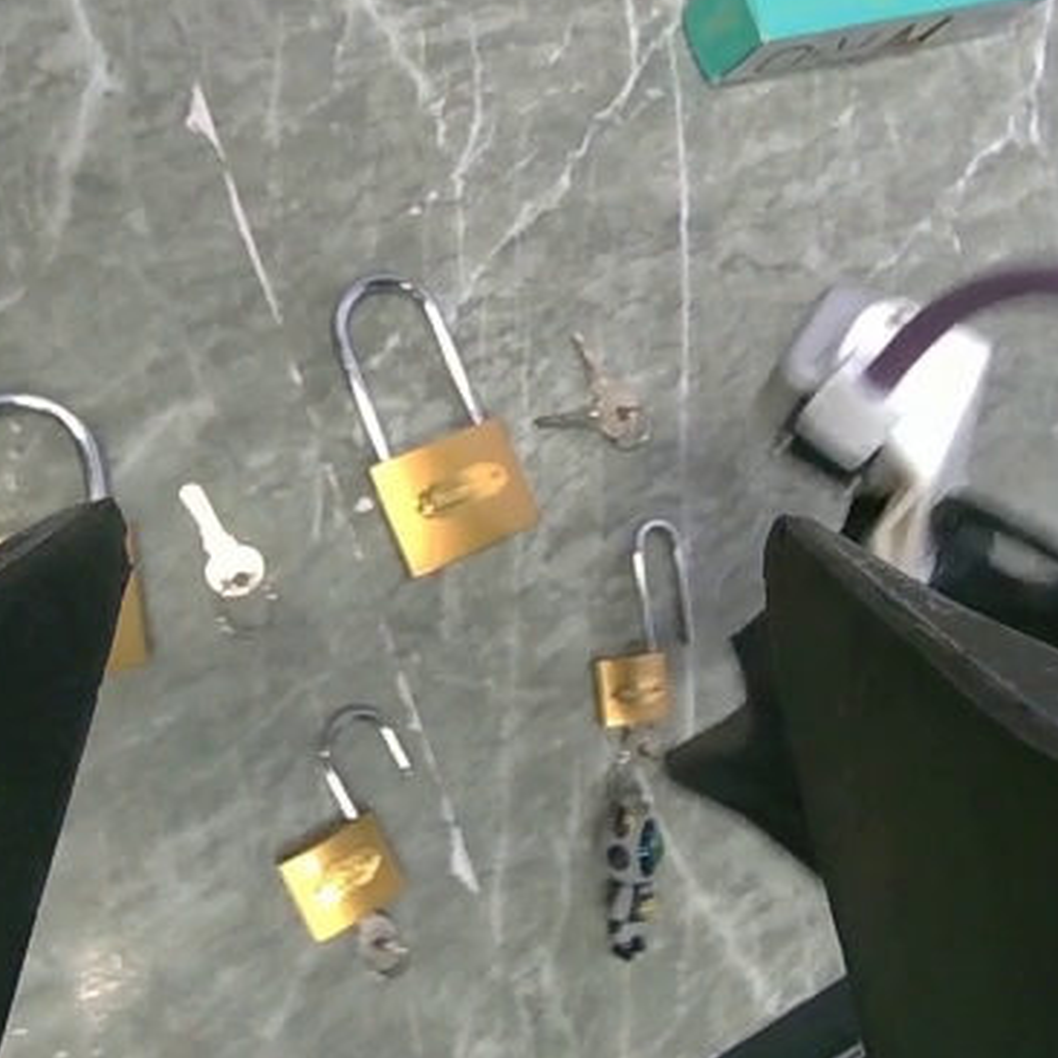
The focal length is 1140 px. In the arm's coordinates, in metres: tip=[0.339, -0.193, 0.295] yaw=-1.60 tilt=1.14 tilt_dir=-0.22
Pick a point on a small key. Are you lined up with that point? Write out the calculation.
Small key: at (238, 568)
Where the gripper would land if lowered vertically: (182, 612)
Offset right in the picture: about 0.019 m
Offset up in the picture: about 0.017 m
Picture right, in the arm's axes = (cos(yaw), sin(yaw)) = (cos(-1.60), sin(-1.60)) = (-0.029, -1.000)
Picture up, in the arm's axes = (-sin(yaw), cos(yaw)) = (1.000, -0.029)
Move = offset right * picture right + offset up * picture up = 0.019 * (-0.029, -1.000) + 0.017 * (1.000, -0.029) = (0.016, -0.019) m
New position = tip + move = (0.339, -0.193) + (0.016, -0.019) = (0.355, -0.212) m
Distance to move = sqrt(0.016^2 + (-0.019)^2) = 0.025 m
Lined up (within 0.02 m)? 0.025 >= 0.02, so no
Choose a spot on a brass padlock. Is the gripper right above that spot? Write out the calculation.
Brass padlock: at (455, 492)
Where the gripper would land if lowered vertically: (182, 612)
Offset right in the picture: about 0.096 m
Offset up in the picture: about 0.047 m
Picture right, in the arm's axes = (cos(yaw), sin(yaw)) = (cos(-1.60), sin(-1.60)) = (-0.029, -1.000)
Picture up, in the arm's axes = (-sin(yaw), cos(yaw)) = (1.000, -0.029)
Move = offset right * picture right + offset up * picture up = 0.096 * (-0.029, -1.000) + 0.047 * (1.000, -0.029) = (0.044, -0.097) m
New position = tip + move = (0.339, -0.193) + (0.044, -0.097) = (0.383, -0.290) m
Distance to move = sqrt(0.044^2 + (-0.097)^2) = 0.107 m
Lined up (within 0.02 m)? 0.107 >= 0.02, so no
